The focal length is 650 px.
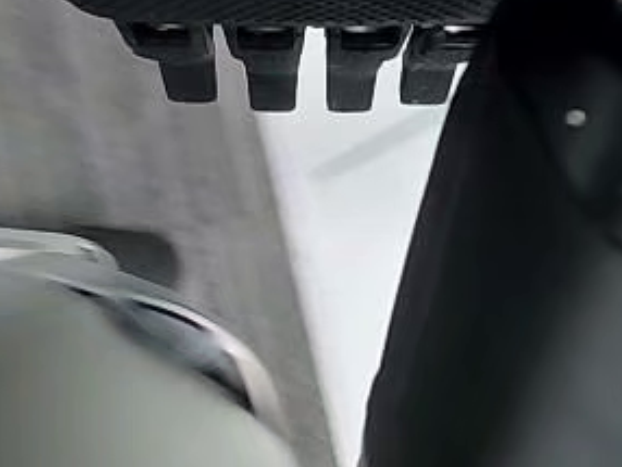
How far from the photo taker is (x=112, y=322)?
98 millimetres

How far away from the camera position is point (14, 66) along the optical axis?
1.978 feet

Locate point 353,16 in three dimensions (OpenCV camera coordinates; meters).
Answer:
(0.005, -0.027, 0.079)

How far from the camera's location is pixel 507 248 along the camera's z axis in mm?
55

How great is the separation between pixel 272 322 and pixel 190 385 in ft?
1.916

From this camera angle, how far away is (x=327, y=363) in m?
0.645

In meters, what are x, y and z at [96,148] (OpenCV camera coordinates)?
(-0.208, -0.082, 0.624)

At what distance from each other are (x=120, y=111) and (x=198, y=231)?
0.142 m

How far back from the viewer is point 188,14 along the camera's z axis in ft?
0.262

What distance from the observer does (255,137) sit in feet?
2.211

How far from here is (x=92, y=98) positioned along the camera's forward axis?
624mm

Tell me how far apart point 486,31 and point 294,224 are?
1.891 ft

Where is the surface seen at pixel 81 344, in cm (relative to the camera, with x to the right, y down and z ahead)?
(-3.2, 1.5, 9.1)

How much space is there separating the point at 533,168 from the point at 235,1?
4.3 cm

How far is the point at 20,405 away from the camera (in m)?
0.084

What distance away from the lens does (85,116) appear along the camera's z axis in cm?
62.2

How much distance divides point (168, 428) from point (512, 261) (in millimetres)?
53

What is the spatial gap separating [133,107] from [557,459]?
62.9 cm
